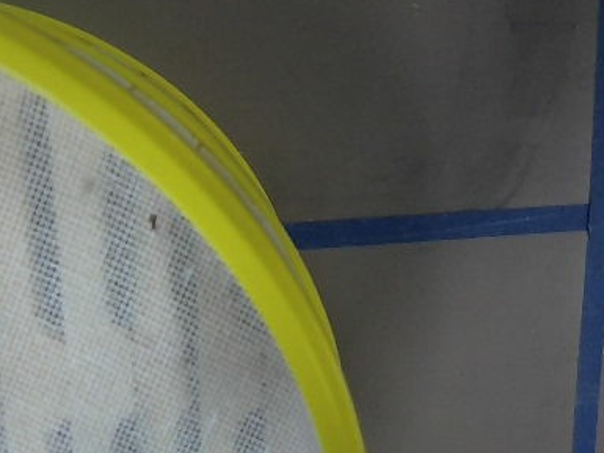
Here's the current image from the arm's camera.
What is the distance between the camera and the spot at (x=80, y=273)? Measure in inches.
Roughly 6.0 inches.
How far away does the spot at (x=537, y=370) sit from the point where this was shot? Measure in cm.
It's about 27.7 centimetres away.
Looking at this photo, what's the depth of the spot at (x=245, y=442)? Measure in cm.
I'd say 15.9 centimetres.
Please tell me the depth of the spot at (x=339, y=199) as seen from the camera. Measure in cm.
It's 25.1 centimetres away.
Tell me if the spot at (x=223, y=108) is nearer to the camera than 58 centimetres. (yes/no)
yes
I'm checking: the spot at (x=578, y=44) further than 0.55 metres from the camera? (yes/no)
no
